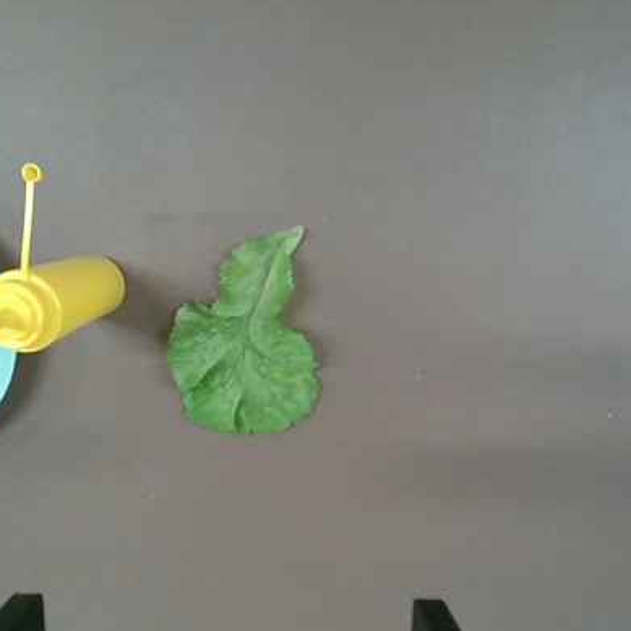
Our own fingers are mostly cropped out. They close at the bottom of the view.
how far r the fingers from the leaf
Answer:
340 mm.
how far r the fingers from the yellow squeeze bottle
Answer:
245 mm.
